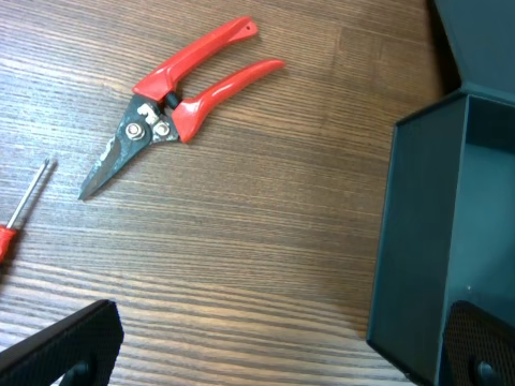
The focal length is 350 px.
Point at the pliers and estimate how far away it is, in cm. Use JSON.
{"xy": [162, 118], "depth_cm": 24.0}
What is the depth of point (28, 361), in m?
0.063
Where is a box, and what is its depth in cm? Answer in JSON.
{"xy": [505, 226], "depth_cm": 30.5}
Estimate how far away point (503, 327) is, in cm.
7.5
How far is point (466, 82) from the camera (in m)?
0.212
